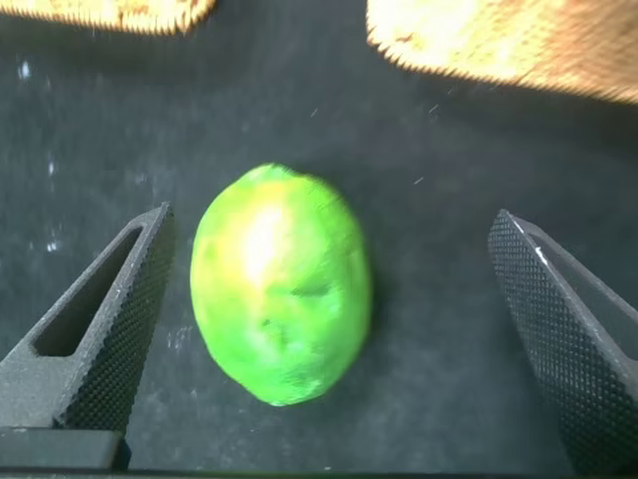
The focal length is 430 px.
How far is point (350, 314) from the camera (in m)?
0.141
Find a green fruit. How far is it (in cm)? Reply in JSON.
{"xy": [281, 277], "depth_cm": 13.1}
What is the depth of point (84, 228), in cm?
20.4
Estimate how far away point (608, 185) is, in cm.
17.9
